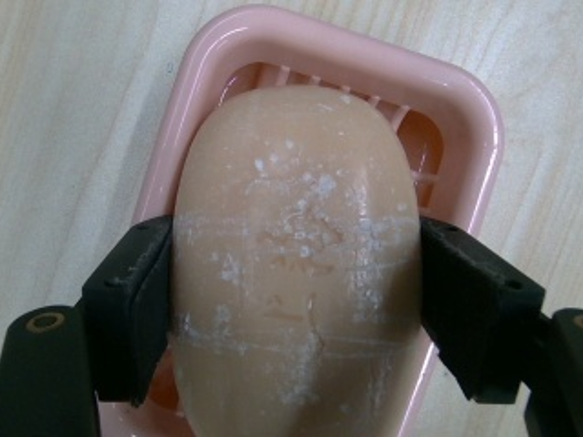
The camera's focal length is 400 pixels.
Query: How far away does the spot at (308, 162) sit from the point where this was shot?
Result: 3.1 inches
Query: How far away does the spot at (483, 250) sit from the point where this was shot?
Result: 3.3 inches
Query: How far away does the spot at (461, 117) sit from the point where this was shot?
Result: 4.2 inches
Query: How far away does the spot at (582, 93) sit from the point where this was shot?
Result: 5.6 inches
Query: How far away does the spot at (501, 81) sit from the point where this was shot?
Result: 5.4 inches
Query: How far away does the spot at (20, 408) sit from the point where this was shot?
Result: 1.8 inches
